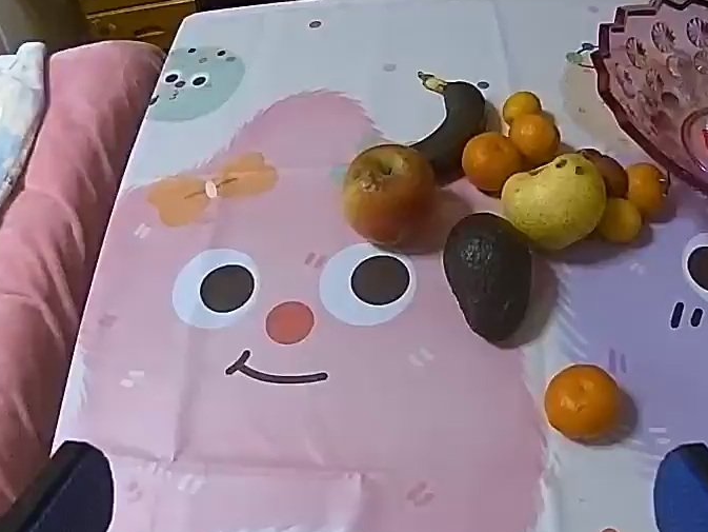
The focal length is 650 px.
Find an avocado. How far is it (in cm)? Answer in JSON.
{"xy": [487, 274], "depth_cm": 39.8}
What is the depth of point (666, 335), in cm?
41.0
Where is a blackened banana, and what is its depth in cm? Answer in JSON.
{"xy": [457, 126], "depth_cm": 49.9}
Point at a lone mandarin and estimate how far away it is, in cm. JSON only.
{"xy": [582, 402], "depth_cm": 35.9}
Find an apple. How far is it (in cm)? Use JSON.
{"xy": [387, 195], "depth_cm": 42.9}
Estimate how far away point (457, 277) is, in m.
0.411
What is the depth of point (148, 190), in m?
0.533
